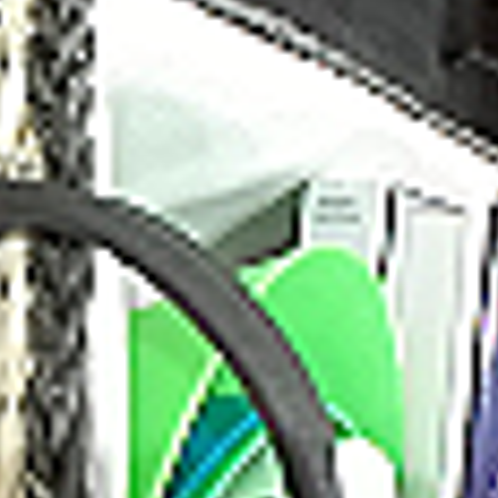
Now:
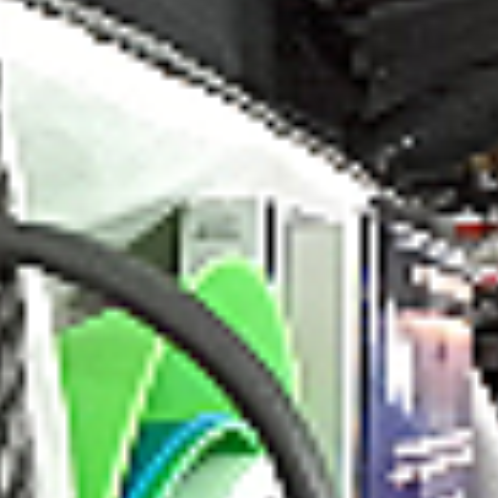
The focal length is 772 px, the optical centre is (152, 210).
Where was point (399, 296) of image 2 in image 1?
moved
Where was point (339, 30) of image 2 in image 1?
out of view
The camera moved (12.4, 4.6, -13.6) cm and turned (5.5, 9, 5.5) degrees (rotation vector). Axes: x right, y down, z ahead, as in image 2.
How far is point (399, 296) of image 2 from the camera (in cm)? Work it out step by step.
Same point in image 1: it moved, so can't triangulate
Depth by eye ≈ 40.8 cm
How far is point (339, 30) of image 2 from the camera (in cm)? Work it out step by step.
Same point in image 1: out of view, so can't triangulate
Depth by eye ≈ 254.2 cm
